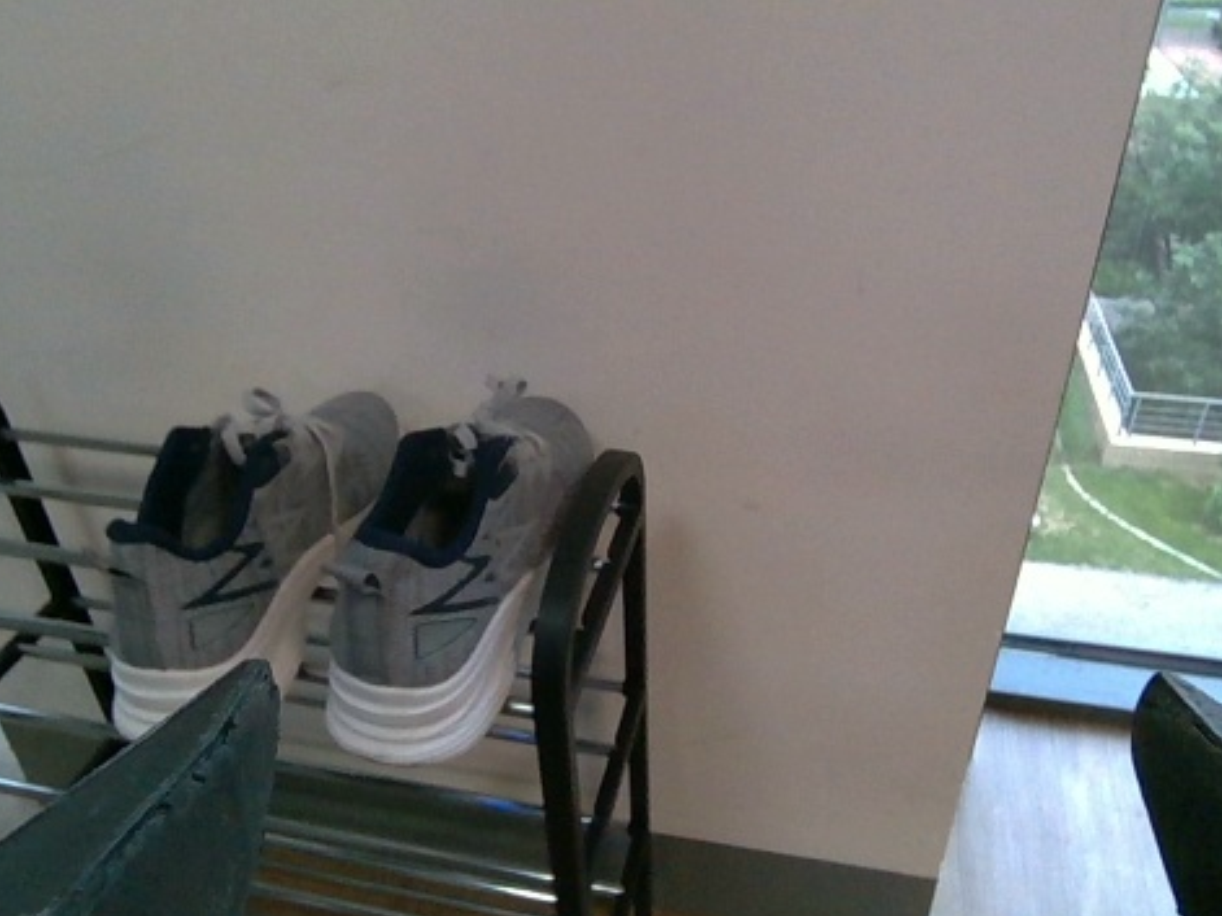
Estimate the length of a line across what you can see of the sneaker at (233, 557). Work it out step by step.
Physical span ≈ 9.9 cm
Edges: (137, 514), (312, 593)
Span in pixels = √((312 − 137)² + (593 − 514)²) = 192 px
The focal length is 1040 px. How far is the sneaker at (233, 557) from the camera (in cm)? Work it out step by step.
Depth = focal length × physical span / span in pixels = 1040 × 9.9 / 192 = 53.6 cm
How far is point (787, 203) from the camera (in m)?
0.566
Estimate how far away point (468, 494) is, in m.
0.524
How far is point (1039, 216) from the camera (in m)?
0.545
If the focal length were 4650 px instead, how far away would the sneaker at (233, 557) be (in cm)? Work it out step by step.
Depth = focal length × physical span / span in pixels = 4650 × 9.9 / 192 = 239.8 cm
